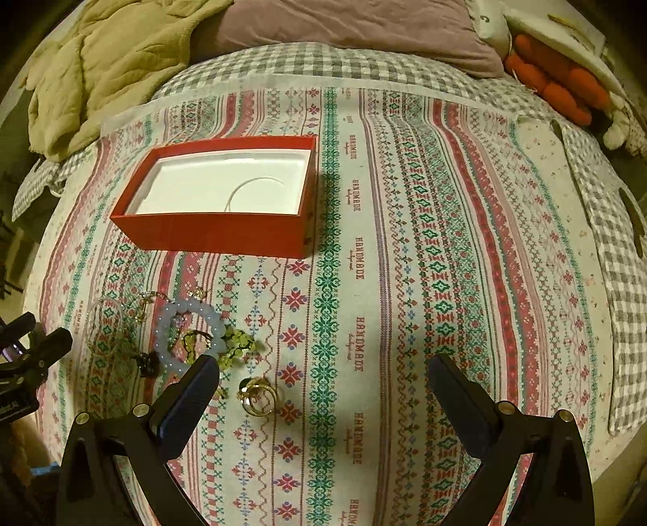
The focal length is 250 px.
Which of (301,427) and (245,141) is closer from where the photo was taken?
(301,427)

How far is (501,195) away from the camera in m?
0.232

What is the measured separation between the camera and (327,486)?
0.135 meters

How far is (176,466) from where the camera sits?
133 mm

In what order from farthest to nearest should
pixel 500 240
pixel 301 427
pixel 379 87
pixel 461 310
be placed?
pixel 379 87 → pixel 500 240 → pixel 461 310 → pixel 301 427

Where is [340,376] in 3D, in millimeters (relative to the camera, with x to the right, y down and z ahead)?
(11, 66, 170)

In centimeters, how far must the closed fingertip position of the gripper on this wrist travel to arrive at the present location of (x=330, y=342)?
4.9

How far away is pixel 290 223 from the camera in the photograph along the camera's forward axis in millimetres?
160

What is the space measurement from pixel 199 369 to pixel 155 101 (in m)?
0.458

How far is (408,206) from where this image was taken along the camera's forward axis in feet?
0.722

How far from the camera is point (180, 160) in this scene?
198 mm

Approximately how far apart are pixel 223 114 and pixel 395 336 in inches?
14.77

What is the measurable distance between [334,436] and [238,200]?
19.4 centimetres

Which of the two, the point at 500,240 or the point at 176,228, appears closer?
the point at 176,228

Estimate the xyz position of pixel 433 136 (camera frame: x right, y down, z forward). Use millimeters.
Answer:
(141, -191, 258)

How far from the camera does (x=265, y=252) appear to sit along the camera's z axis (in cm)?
19.8

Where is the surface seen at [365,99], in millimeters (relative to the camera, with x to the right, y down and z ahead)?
(59, -263, 280)

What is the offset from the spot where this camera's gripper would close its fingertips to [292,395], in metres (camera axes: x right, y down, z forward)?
(-0.024, 0.043, 0.035)

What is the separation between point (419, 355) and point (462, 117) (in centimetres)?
36.1

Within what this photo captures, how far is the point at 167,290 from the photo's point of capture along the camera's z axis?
19.1 centimetres

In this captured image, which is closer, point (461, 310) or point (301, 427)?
point (301, 427)

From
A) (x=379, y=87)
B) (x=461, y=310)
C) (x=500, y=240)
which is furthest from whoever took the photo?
(x=379, y=87)

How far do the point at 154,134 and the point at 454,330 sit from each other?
49.5cm

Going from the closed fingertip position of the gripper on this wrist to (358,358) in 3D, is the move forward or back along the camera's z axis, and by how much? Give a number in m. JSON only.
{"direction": "forward", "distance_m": 0.045}

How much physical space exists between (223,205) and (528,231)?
319 millimetres

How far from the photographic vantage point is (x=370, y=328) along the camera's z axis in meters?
0.180

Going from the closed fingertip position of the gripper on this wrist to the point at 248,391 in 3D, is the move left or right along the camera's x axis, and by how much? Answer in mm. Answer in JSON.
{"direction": "left", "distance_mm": 56}
